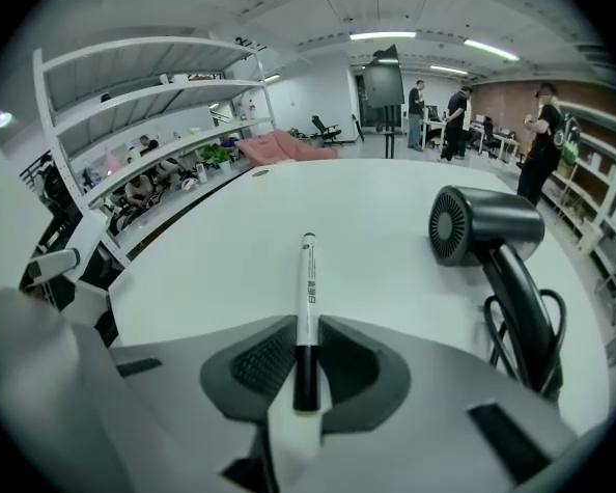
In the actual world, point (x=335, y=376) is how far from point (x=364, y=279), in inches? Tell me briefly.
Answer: ~3.3 in
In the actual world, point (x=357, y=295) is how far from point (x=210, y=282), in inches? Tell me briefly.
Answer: ~6.4 in
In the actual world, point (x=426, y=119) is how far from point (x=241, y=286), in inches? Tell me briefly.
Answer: ~186.7 in
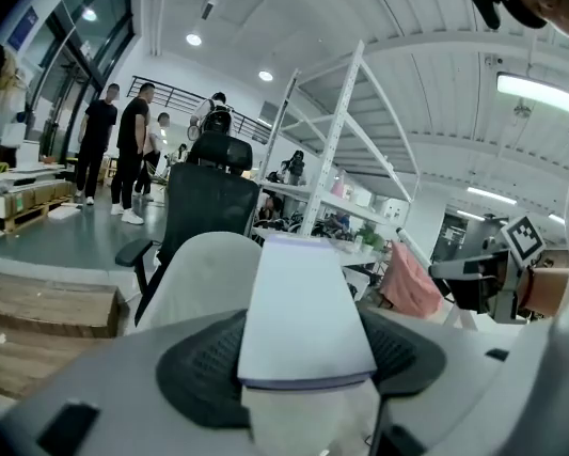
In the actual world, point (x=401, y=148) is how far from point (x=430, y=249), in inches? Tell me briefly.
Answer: ~176.4 in
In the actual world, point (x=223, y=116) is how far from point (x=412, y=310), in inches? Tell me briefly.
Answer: ~105.4 in
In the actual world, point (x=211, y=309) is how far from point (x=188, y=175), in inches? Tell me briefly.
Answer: ~27.6 in
